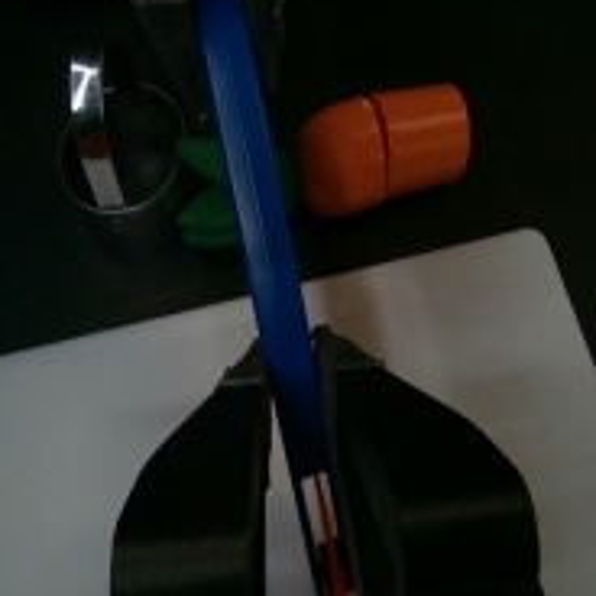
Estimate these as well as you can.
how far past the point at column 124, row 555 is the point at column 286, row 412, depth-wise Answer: Around 58mm
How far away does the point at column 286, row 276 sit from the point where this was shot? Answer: Around 127mm
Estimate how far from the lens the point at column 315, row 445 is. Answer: Around 128mm
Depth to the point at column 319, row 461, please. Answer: Around 128mm
